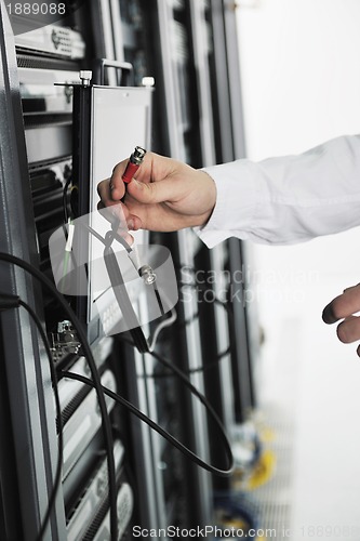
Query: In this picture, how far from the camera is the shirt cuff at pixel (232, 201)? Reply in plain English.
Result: Relative to the camera, the shirt cuff at pixel (232, 201) sits at a depth of 1.18 m.
